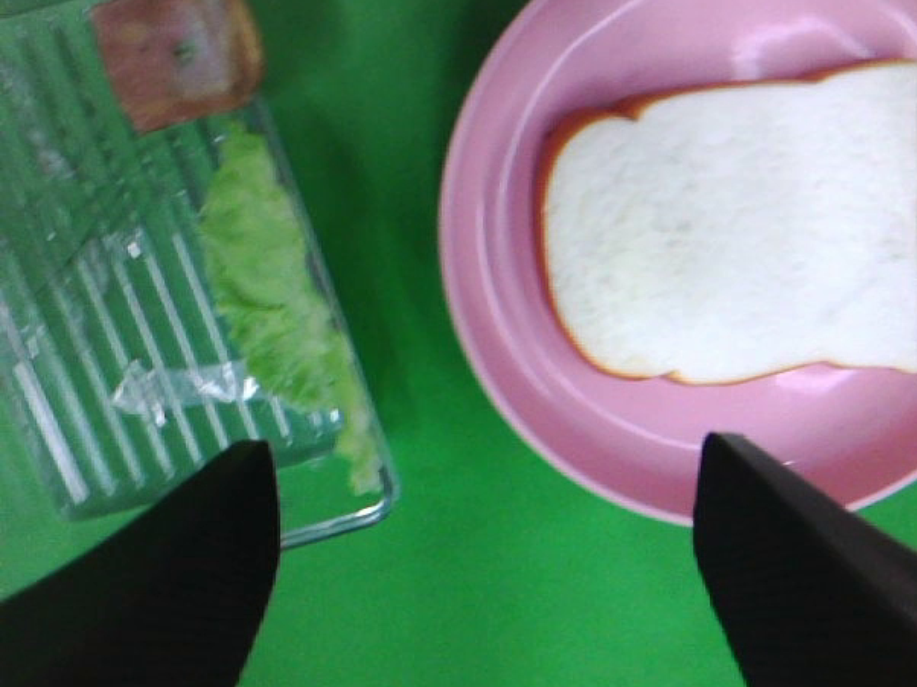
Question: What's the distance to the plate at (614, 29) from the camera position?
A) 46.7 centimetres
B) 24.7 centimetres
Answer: B)

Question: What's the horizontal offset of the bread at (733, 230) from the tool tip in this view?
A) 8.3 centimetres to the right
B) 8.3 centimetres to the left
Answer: A)

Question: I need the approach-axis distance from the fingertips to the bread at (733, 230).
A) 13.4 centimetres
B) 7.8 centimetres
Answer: A)

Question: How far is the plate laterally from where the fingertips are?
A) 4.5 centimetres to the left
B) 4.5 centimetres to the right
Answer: B)

